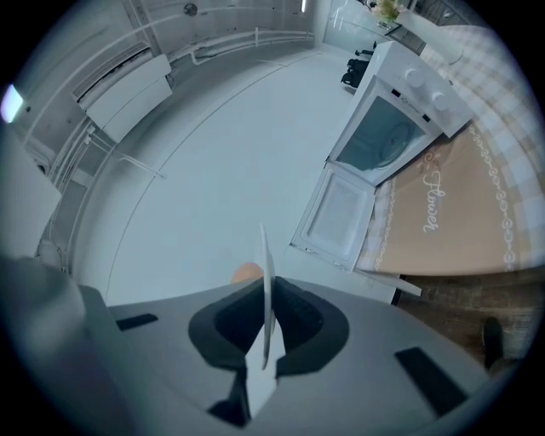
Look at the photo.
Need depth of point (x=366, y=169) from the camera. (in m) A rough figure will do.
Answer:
around 0.47 m
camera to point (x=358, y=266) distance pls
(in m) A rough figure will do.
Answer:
around 0.38 m
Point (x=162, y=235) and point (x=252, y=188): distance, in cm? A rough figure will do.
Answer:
around 69 cm
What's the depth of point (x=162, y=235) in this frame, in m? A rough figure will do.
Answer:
around 0.70 m
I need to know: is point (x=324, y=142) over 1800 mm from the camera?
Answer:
no
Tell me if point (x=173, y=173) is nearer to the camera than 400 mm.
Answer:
no
